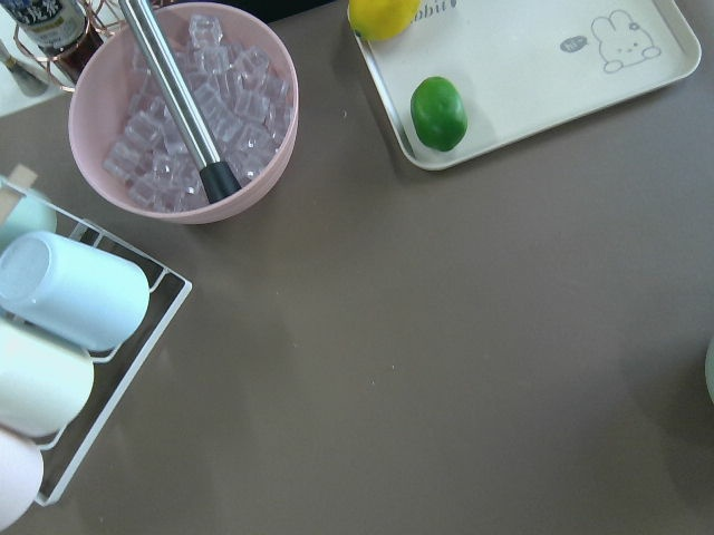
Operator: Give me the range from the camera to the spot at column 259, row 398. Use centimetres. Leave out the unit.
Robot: 46.6
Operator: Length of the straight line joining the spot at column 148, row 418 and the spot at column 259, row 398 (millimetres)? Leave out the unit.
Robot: 103
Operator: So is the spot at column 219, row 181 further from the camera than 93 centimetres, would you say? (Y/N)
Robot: N
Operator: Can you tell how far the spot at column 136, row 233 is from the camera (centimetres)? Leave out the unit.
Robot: 51.4
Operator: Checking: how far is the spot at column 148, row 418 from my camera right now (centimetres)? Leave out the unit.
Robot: 47.0
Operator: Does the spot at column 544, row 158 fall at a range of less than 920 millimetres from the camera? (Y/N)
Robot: Y
